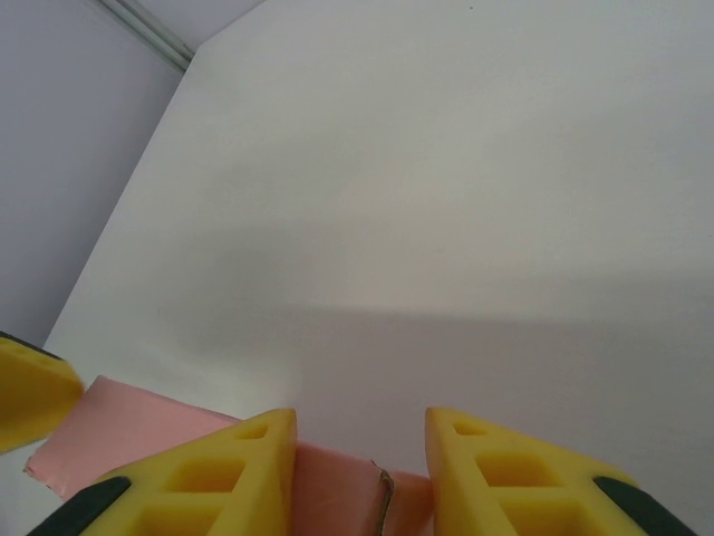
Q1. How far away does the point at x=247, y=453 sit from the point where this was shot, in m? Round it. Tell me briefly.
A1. The point at x=247, y=453 lies at roughly 0.07 m from the camera.

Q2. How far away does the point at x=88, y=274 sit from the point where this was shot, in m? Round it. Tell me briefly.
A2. The point at x=88, y=274 lies at roughly 0.57 m from the camera.

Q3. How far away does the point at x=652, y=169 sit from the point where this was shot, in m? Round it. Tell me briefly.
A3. The point at x=652, y=169 lies at roughly 0.18 m from the camera.

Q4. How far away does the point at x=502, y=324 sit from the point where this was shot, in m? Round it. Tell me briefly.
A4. The point at x=502, y=324 lies at roughly 0.19 m from the camera.

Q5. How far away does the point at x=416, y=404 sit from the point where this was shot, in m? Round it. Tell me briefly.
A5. The point at x=416, y=404 lies at roughly 0.20 m from the camera.

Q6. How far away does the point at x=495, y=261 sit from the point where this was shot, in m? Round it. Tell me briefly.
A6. The point at x=495, y=261 lies at roughly 0.21 m from the camera.

